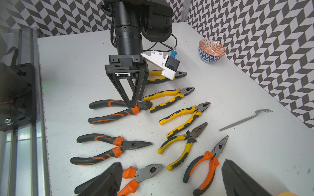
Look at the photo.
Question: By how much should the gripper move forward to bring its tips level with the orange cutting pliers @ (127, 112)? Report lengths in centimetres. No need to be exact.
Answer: 19 cm forward.

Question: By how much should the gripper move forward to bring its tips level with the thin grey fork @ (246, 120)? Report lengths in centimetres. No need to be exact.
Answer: 24 cm forward.

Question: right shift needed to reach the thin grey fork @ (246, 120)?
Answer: Yes.

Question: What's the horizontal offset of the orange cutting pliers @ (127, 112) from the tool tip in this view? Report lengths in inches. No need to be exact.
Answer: Best guess: 4 in left.

